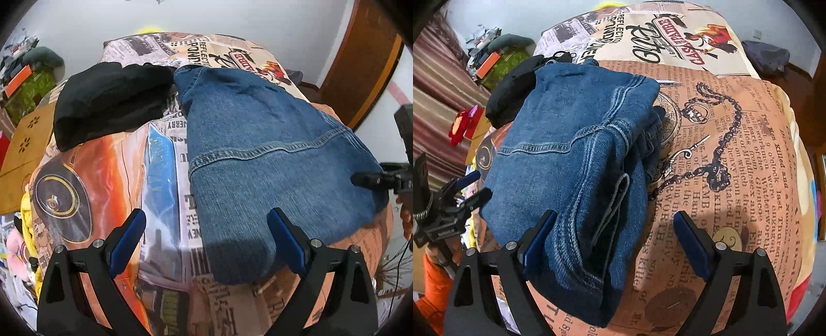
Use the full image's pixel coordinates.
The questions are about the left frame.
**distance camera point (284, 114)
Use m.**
0.194

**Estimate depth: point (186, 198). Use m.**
0.178

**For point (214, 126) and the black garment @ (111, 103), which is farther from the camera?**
black garment @ (111, 103)

